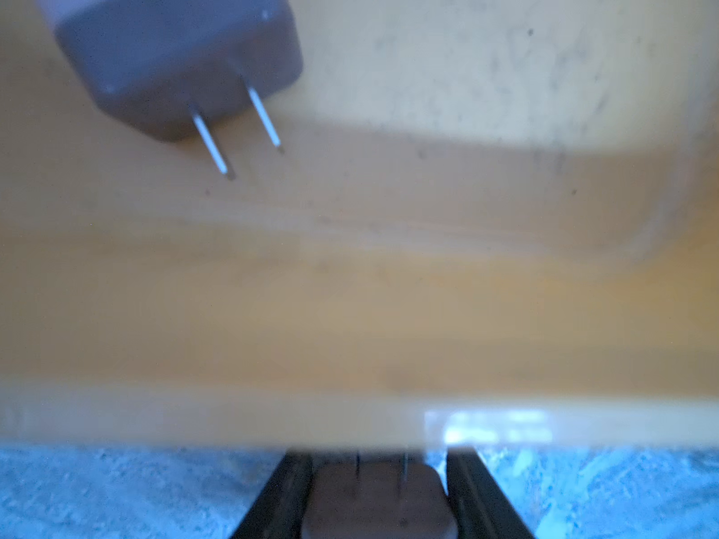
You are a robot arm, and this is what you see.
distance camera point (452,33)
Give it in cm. Approx. 8.0 cm
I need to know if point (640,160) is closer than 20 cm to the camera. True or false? True
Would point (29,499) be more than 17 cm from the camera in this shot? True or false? False
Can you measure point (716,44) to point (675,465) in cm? Approx. 13.5 cm
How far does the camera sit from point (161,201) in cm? Approx. 8.4 cm
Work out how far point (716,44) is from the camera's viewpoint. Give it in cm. Approx. 8.5 cm
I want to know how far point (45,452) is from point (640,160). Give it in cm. Approx. 19.2 cm
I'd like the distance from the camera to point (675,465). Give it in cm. Approx. 10.5 cm
